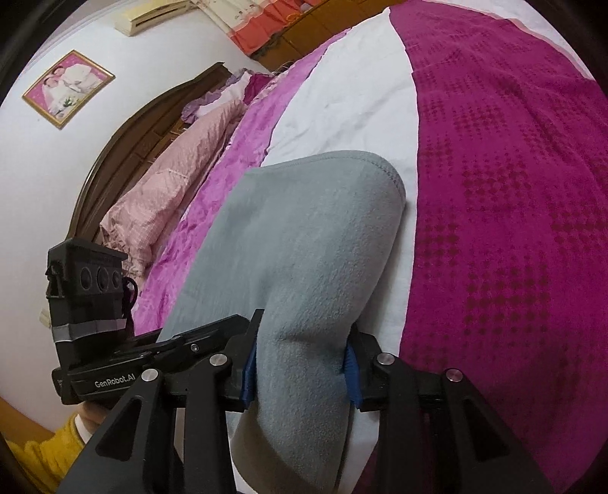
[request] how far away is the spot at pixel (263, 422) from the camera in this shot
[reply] 7.1 cm
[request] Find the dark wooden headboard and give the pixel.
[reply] (125, 144)
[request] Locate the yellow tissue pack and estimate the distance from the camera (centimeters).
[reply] I don't see the yellow tissue pack anywhere in the frame.
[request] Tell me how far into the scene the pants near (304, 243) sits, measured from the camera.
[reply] 9.9 cm
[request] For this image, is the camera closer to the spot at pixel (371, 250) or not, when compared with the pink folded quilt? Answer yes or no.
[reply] yes
